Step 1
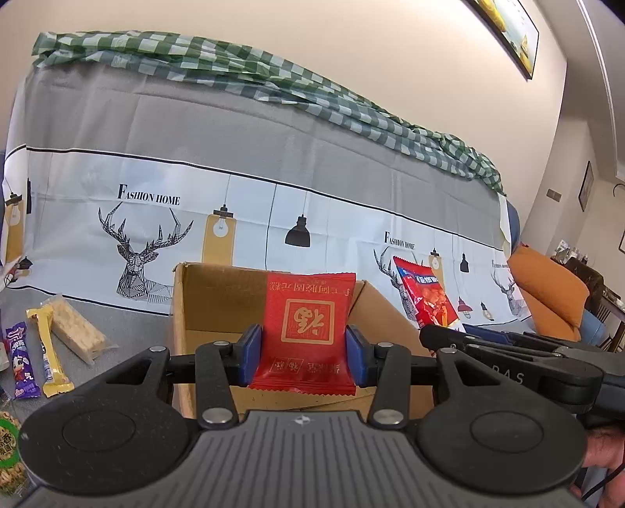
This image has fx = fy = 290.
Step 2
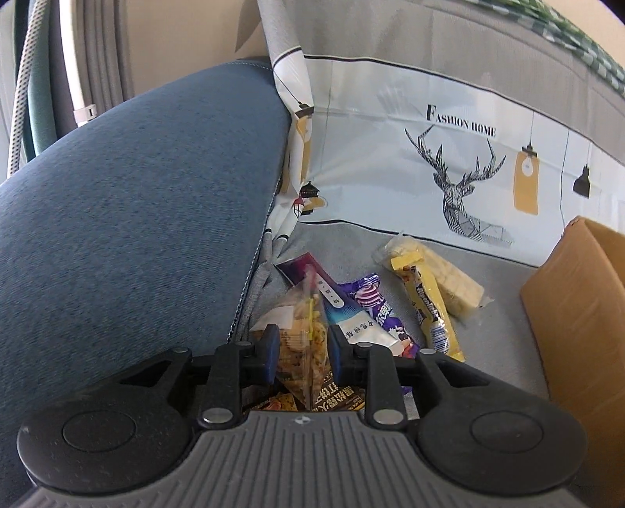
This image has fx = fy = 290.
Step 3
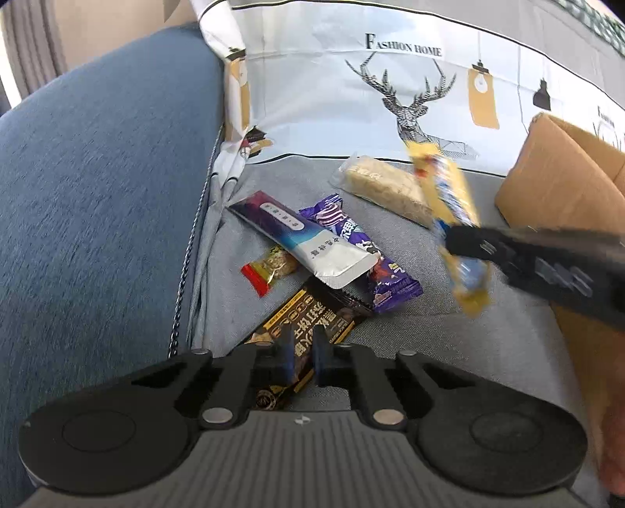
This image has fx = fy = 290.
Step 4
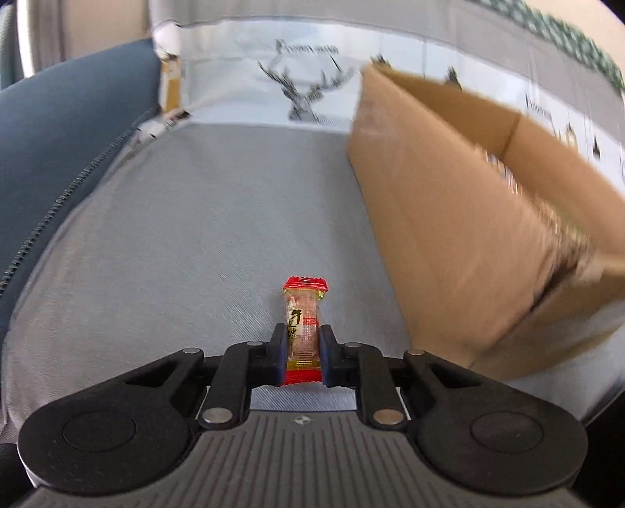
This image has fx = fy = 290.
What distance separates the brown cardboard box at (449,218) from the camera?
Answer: 15.2 cm
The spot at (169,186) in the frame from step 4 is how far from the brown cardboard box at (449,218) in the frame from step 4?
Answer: 28.8 cm
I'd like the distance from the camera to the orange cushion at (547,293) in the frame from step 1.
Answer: 91.5 cm
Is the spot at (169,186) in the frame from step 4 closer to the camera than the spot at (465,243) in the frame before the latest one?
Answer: No
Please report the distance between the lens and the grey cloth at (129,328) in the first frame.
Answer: 34.8 cm
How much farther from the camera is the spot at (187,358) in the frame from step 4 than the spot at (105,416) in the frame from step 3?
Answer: 3.6 cm
